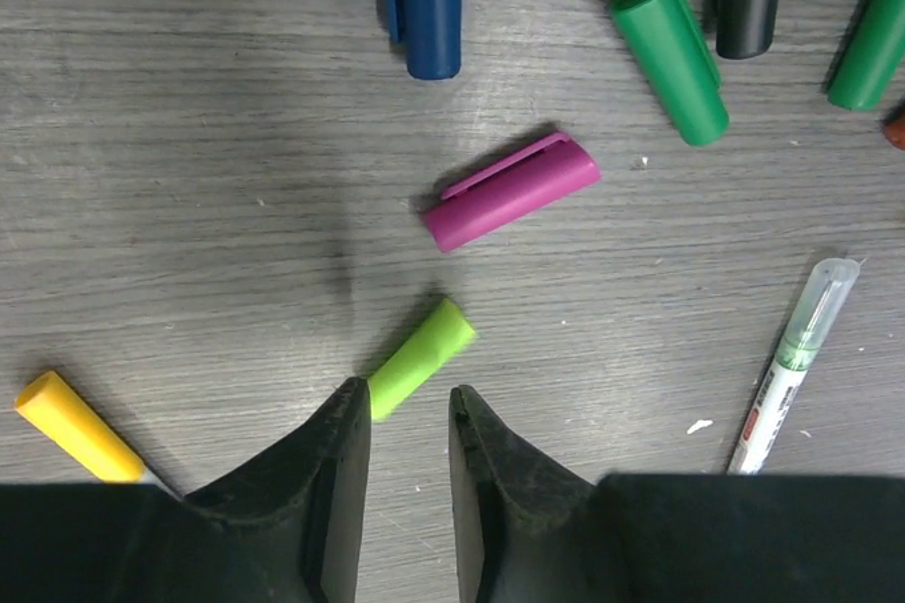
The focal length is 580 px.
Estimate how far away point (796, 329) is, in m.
0.20
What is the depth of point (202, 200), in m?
0.13
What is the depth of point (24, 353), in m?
0.14
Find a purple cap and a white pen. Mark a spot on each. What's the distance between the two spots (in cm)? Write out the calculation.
Purple cap: pixel (527, 180), depth ≈ 13.2 cm
White pen: pixel (833, 276), depth ≈ 18.2 cm
Gap in the image plane ≈ 10.9 cm
Depth gap = 18.2 - 13.2 = 5.0 cm
Distance = √(gap in the image plane² + depth gap²) = √(10.9² + 5.0²) = 12.0 cm
